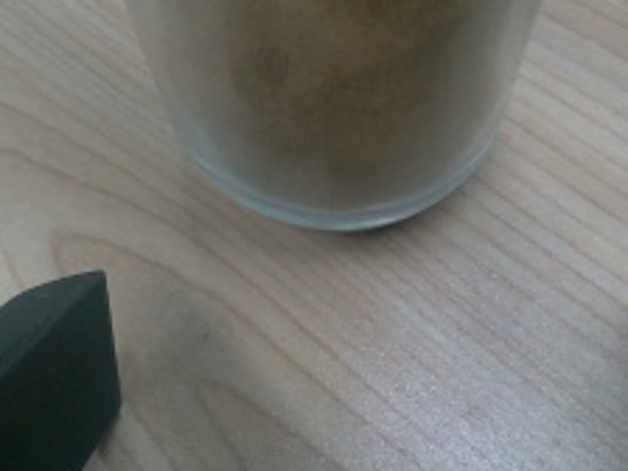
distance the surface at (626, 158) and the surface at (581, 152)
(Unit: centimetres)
0.7 cm.

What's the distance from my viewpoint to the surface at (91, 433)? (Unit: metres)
0.065 m.

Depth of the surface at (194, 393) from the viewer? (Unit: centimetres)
8.1 cm.

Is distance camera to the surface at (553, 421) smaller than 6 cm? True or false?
False.

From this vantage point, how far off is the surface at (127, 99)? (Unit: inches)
4.2 in.

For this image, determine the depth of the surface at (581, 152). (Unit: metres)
0.097 m.

